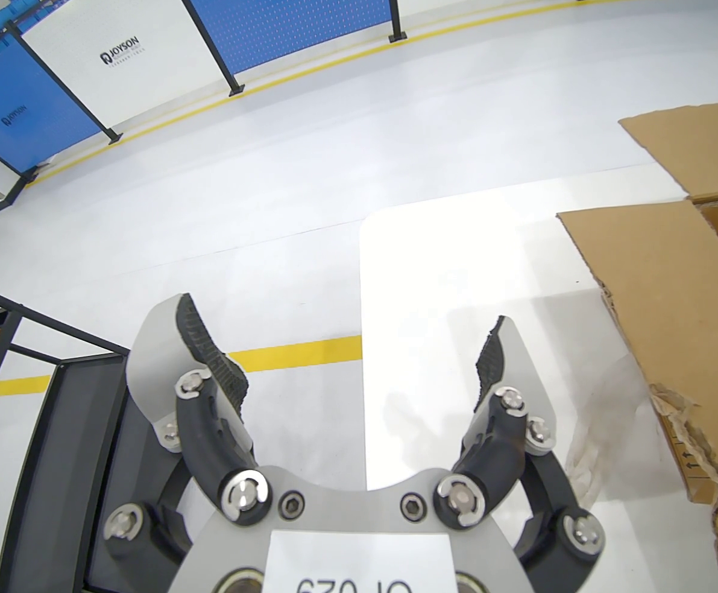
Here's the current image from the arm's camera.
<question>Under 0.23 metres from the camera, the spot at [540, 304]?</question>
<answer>no</answer>
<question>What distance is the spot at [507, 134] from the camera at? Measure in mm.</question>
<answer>1454 millimetres</answer>
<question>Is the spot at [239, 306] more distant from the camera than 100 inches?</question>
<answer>no</answer>
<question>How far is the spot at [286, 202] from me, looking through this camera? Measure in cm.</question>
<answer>155 centimetres</answer>
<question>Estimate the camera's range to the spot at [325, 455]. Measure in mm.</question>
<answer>930 millimetres</answer>
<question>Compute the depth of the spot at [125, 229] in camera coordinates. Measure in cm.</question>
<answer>177 centimetres</answer>
